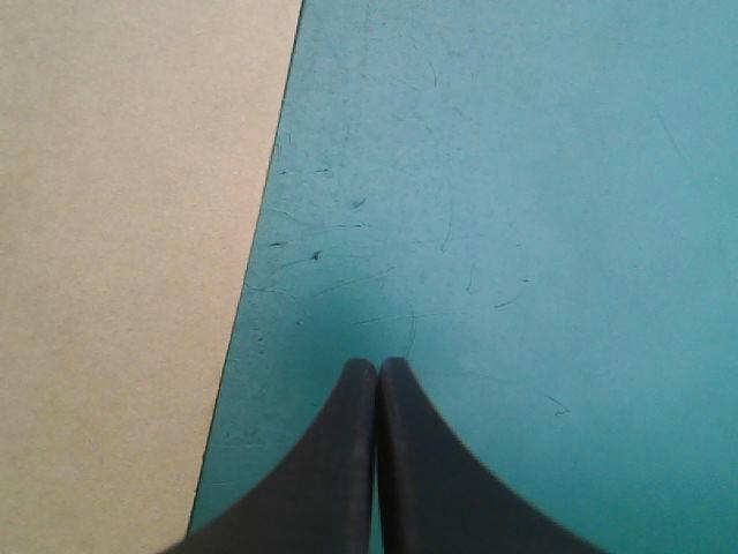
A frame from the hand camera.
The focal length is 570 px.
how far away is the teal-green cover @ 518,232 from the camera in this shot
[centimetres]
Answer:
28.0 cm
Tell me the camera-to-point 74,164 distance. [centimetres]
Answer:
26.6 cm
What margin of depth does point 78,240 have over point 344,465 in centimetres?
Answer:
18.5 cm
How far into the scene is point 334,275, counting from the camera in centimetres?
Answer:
27.2 cm
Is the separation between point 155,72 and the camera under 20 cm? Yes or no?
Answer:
no
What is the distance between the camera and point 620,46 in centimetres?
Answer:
29.0 cm
